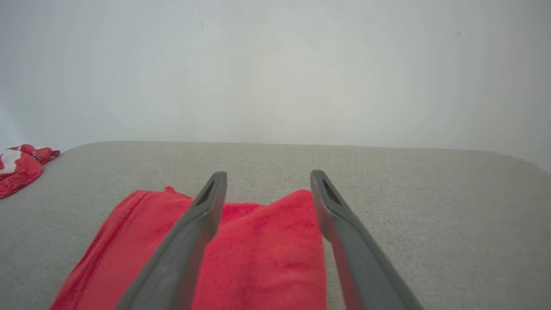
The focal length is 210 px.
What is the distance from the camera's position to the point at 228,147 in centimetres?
44.5

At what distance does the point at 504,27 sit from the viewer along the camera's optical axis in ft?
1.286

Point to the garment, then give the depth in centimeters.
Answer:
[258, 249], 18.2 centimeters

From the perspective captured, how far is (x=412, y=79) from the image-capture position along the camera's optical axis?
47.7cm

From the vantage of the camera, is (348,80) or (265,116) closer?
(348,80)

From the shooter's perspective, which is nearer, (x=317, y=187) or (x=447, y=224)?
(x=317, y=187)

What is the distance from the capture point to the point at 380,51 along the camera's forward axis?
0.463 meters

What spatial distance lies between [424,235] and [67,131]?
3.652ft

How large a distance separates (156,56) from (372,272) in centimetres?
70.6

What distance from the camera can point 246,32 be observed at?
49.6 centimetres

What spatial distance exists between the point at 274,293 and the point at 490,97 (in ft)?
2.082

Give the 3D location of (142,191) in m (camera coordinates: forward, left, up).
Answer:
(0.246, 0.158, -0.024)

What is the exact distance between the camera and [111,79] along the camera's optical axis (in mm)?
624

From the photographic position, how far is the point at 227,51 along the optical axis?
526 millimetres

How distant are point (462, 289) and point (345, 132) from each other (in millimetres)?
447

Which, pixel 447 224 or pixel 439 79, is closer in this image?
pixel 447 224

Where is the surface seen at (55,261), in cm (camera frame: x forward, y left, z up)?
(22.6, 25.2, -10.3)

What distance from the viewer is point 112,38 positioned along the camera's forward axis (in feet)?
1.846
